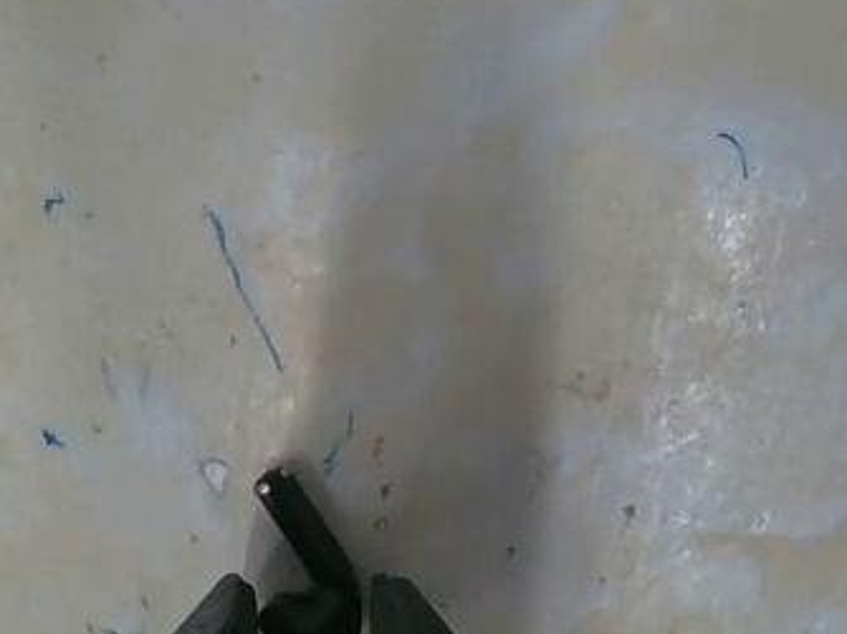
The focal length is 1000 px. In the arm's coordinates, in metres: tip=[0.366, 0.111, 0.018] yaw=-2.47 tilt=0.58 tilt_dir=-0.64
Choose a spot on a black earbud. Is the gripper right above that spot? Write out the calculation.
Black earbud: at (312, 625)
Where the gripper would land: (320, 588)
Offset right in the image ~ -0.002 m
Offset up in the image ~ -0.005 m
Image right, in the arm's axes = (cos(yaw), sin(yaw)) = (cos(-2.47), sin(-2.47)) = (-0.783, -0.622)
Image up, in the arm's axes = (-sin(yaw), cos(yaw)) = (0.622, -0.783)
Move = offset right * image right + offset up * image up = -0.002 * (-0.783, -0.622) + (-0.005) * (0.622, -0.783) = (-0.002, 0.005) m
Target = tip + move = (0.366, 0.111) + (-0.002, 0.005) = (0.364, 0.116) m
Distance to move = sqrt((-0.002)**2 + 0.005**2) = 0.005 m
Lined up (within 0.02 m)? 0.005 < 0.02, so yes
